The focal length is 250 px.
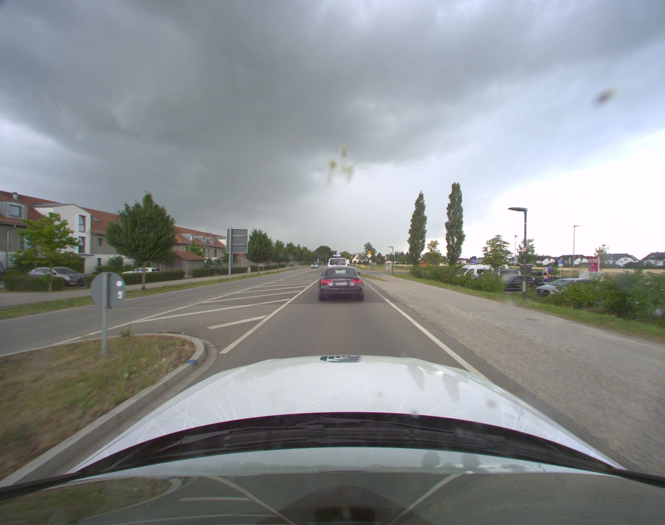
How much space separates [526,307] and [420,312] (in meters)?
4.97

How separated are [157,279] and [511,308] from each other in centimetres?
3095

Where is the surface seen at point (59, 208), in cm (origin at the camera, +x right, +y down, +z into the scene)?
(-3486, -650, 3127)

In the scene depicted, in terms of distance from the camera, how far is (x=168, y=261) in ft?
105

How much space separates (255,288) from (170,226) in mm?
9159

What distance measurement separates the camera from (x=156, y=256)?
17.8 meters

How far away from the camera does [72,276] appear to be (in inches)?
828

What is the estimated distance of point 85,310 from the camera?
27.8 ft

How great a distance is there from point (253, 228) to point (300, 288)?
29903mm

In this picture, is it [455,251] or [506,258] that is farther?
[455,251]

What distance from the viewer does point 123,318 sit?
23.5 feet

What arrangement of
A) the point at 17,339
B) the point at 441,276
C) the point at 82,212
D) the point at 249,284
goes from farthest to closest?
the point at 82,212 > the point at 441,276 > the point at 249,284 > the point at 17,339

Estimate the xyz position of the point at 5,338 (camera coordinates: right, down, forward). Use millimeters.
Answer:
(-6963, 1608, 5219)

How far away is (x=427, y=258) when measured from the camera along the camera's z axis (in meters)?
33.5

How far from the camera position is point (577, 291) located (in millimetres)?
10975

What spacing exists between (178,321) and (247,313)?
178 centimetres

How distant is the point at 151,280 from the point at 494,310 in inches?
1186

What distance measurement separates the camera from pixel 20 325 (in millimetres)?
6374

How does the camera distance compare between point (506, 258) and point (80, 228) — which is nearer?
point (506, 258)

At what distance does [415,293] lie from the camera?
41.4ft

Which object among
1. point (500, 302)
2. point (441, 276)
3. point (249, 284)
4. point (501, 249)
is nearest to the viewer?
point (500, 302)

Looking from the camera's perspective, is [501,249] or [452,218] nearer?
[501,249]

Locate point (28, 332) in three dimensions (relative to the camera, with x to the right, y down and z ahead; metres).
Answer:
(-7.17, 1.63, 5.77)
